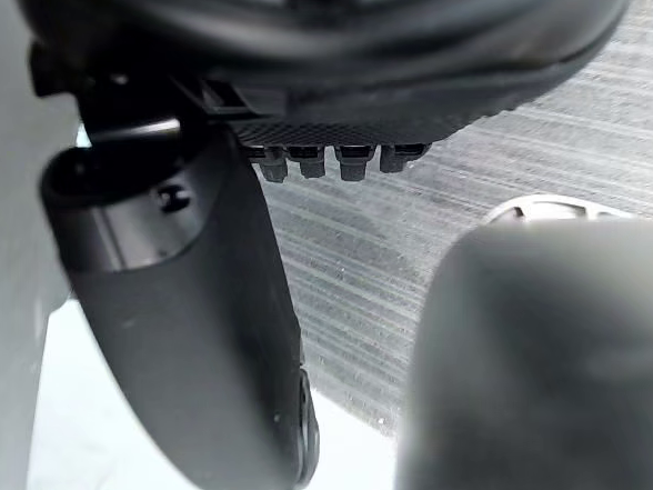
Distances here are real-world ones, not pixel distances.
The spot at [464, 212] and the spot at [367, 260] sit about twenty centimetres from each other.
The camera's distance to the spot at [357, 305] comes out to sixty-seven centimetres.
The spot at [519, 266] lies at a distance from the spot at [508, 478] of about nine centimetres.
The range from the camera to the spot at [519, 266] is sixteen centimetres.
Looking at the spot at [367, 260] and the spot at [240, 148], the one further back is the spot at [367, 260].
